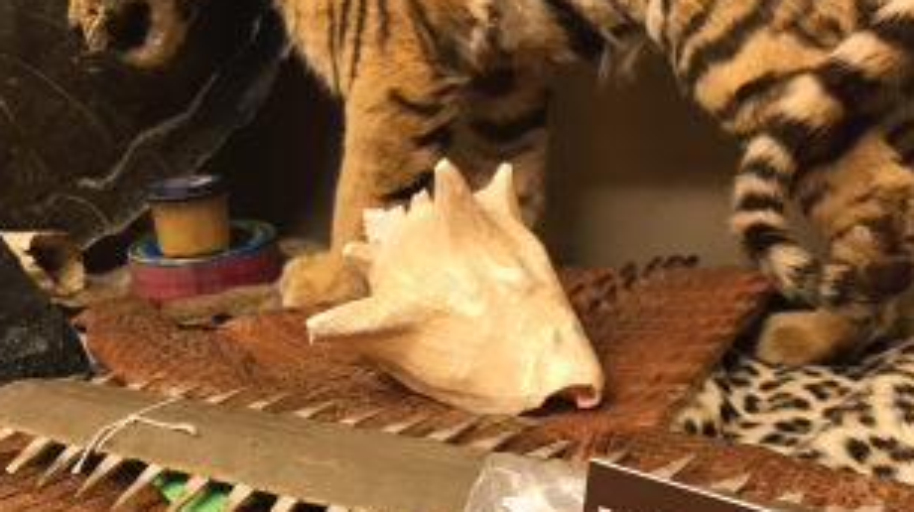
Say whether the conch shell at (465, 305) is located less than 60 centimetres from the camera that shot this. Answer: nope
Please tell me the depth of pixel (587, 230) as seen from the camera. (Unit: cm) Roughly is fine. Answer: The camera is 157 centimetres from pixel (587, 230).
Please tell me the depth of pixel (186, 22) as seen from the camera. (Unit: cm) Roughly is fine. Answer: The camera is 151 centimetres from pixel (186, 22).
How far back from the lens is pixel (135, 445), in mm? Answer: Around 982 millimetres.
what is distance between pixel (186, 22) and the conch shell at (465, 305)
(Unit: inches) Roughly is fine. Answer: Best guess: 22 inches.
